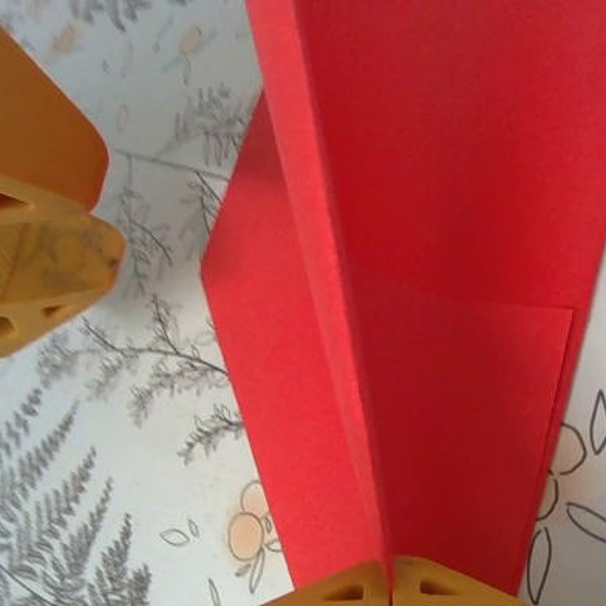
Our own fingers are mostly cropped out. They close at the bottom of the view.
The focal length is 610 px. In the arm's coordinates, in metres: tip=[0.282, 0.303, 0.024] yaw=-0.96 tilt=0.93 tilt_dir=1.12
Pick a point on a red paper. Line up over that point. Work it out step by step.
Red paper: pixel (453, 138)
Where the gripper would land: (424, 590)
Offset right in the picture ≈ 0.016 m
Offset up in the picture ≈ 0.075 m
Picture right, in the arm's axes = (cos(yaw), sin(yaw)) = (cos(-0.96), sin(-0.96)) = (0.574, -0.819)
Picture up, in the arm's axes = (-sin(yaw), cos(yaw)) = (0.819, 0.574)
Move = offset right * picture right + offset up * picture up = 0.016 * (0.574, -0.819) + 0.075 * (0.819, 0.574) = (0.071, 0.030) m
Target = tip + move = (0.282, 0.303) + (0.071, 0.030) = (0.353, 0.333) m
Distance to move = sqrt(0.071^2 + 0.030^2) = 0.077 m
Already lined up (within 0.02 m)? 0.077 >= 0.02, so no
